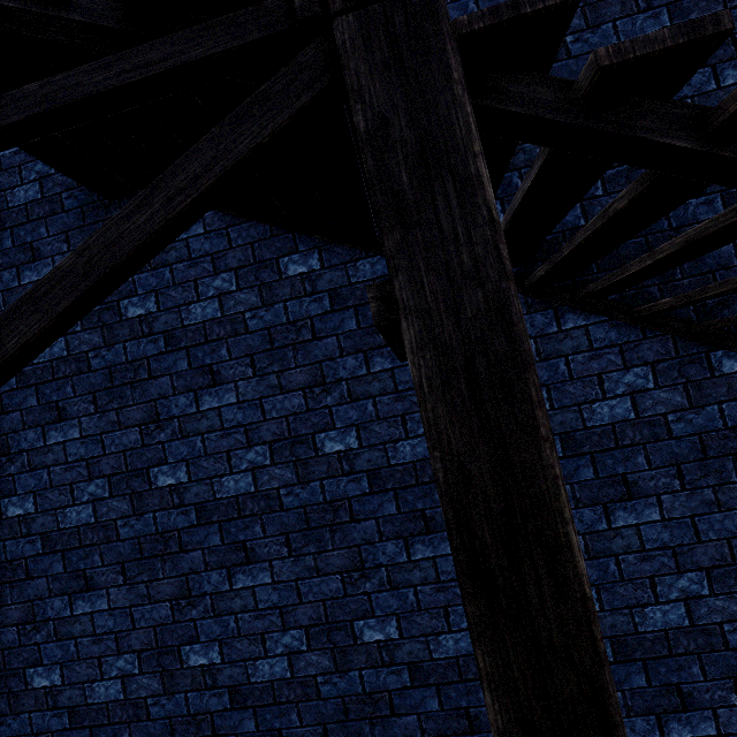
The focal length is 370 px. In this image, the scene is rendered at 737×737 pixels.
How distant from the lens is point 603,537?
2.71 metres

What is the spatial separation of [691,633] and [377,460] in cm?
253

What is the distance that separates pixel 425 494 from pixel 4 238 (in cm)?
448

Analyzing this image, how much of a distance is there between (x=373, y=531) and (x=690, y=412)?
250 cm

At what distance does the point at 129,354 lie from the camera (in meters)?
3.25

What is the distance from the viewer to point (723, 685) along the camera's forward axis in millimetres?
2582

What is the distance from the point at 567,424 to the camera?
278 centimetres

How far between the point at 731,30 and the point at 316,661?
4015mm

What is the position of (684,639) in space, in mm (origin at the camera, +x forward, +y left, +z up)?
(2623, -2250, -1930)

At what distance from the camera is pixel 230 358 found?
3127mm

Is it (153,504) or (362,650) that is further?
(153,504)

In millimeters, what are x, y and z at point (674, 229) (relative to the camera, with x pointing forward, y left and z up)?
(2732, -2267, 1029)

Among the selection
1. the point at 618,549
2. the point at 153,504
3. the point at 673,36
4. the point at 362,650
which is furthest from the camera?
the point at 153,504

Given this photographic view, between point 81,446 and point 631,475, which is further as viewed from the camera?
point 81,446

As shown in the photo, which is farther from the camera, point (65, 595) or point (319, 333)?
point (65, 595)

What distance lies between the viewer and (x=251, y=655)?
3.01 meters

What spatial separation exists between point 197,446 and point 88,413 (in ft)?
3.53

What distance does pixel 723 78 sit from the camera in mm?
2729

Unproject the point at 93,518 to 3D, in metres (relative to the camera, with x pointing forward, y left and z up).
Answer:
(3.23, 2.41, -1.32)

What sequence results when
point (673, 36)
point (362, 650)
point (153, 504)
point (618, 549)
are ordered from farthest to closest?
point (153, 504)
point (362, 650)
point (618, 549)
point (673, 36)

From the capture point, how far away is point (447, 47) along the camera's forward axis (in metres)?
1.02

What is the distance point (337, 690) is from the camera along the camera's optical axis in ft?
9.55

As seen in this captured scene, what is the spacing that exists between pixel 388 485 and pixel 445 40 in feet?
8.67
